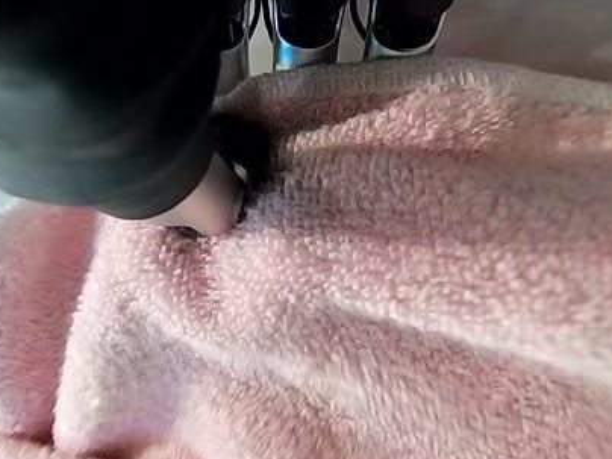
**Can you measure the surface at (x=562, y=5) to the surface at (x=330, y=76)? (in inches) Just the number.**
3.1

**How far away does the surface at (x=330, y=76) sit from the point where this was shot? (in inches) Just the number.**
4.2

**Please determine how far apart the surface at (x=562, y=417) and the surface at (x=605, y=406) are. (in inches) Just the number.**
0.4

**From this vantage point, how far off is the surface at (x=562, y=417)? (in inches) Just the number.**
4.4

